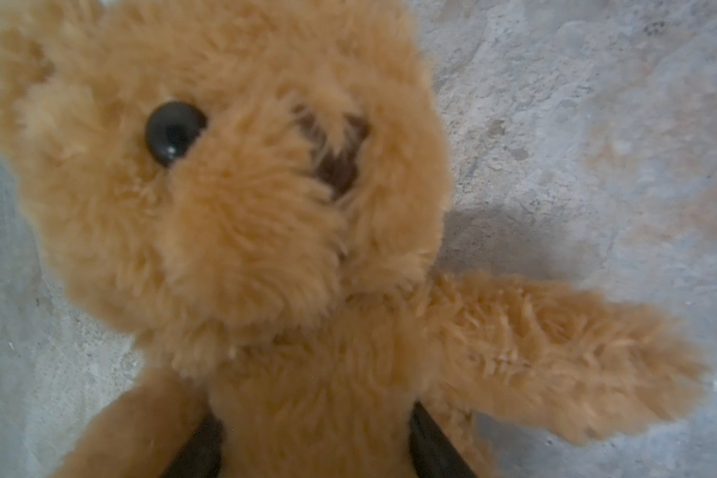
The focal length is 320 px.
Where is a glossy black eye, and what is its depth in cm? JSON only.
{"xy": [176, 124], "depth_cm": 7.2}
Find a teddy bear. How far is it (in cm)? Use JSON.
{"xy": [214, 129], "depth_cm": 7.2}
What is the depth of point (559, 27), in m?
0.124
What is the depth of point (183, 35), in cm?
7.7
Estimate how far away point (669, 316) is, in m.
0.120
